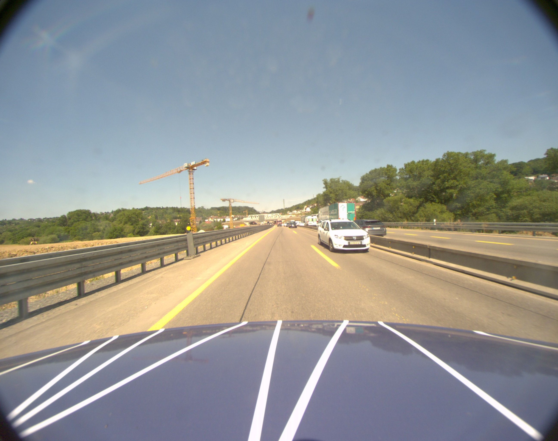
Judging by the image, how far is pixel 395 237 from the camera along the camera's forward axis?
15085 millimetres

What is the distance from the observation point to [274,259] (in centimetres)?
853

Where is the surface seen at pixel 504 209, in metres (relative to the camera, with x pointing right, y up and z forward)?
(67.54, 3.88, 58.91)

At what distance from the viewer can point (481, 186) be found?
62.1 meters

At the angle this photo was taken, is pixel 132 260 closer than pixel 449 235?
Yes

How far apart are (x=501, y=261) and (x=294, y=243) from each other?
30.2 ft

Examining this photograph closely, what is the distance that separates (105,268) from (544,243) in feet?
62.6

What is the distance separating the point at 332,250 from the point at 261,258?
3686 mm

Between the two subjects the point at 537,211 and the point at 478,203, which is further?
the point at 478,203

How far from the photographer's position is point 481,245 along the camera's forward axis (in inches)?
396

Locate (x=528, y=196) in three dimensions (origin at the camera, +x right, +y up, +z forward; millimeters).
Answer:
(70593, 7414, 55772)

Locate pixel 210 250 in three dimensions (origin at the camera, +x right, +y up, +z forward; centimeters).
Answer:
(-441, -175, 1247)

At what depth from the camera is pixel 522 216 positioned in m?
55.2

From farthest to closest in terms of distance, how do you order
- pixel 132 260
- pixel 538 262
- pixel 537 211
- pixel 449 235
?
pixel 537 211, pixel 449 235, pixel 538 262, pixel 132 260

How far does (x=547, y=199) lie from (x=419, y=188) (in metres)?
30.6

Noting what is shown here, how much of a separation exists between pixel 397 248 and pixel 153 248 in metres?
9.33

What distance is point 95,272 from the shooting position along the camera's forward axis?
15.7ft

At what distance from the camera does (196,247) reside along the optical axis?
33.7ft

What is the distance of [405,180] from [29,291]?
9329 centimetres

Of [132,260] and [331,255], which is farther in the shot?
[331,255]

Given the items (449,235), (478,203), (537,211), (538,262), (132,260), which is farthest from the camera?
(478,203)

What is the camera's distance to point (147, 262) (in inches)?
260

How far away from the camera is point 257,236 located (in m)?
22.4
